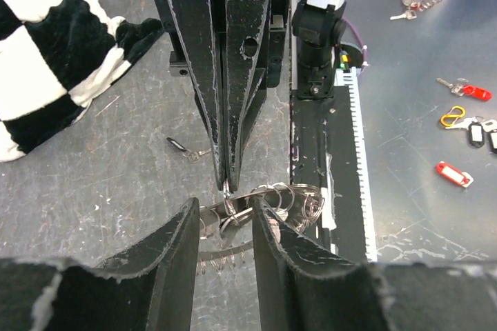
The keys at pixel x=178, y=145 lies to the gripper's left.
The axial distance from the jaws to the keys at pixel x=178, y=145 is 31.6 cm.
